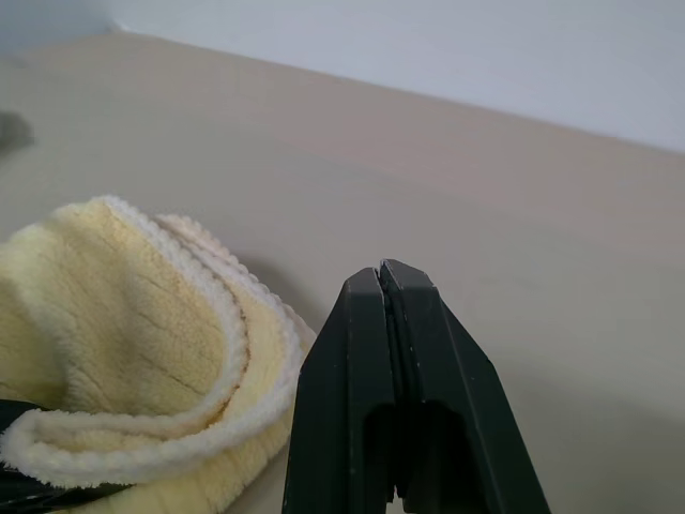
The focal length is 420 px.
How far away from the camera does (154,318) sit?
0.511 feet

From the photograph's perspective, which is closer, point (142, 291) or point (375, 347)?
point (375, 347)

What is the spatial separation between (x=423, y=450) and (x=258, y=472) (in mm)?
84

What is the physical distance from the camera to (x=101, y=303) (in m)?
0.15

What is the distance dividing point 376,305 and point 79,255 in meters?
0.13

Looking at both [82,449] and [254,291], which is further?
[254,291]

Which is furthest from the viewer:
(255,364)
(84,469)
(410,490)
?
(255,364)

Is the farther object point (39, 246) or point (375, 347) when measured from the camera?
point (39, 246)

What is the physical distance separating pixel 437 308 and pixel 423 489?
2.8cm

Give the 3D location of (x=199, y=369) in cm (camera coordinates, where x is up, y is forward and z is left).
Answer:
(-4.0, 14.7, 4.8)

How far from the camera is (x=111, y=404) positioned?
0.464 ft

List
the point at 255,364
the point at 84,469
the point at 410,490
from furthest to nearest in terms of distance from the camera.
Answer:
the point at 255,364 → the point at 84,469 → the point at 410,490

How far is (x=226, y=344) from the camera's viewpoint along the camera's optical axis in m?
0.15

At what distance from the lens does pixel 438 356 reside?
6.3 cm

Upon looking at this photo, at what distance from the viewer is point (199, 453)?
0.11 meters

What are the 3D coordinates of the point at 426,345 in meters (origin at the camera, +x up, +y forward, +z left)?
(-0.014, 0.065, -0.014)

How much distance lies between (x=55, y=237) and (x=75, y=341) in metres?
0.04

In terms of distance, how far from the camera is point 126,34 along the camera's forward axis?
29.10 inches

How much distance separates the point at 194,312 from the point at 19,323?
5.6 cm

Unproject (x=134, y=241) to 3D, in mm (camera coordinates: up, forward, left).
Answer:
(6, 163, 78)

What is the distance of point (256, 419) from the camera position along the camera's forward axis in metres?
0.12

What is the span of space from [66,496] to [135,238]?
0.09 meters

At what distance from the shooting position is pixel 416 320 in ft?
0.23
